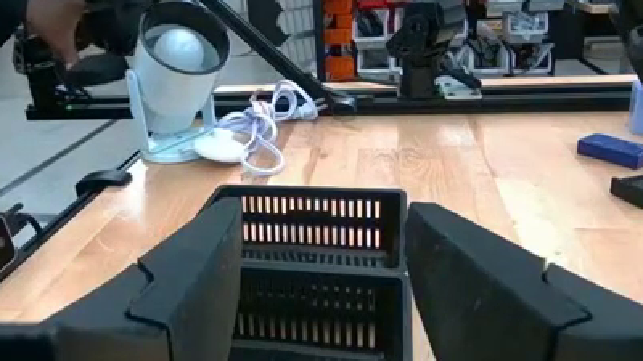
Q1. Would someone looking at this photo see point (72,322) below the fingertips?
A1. yes

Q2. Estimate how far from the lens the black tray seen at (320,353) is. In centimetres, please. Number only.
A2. 32.2

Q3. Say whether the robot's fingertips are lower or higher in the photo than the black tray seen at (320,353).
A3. higher

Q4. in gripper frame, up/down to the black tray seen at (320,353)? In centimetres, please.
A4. down: 18.9

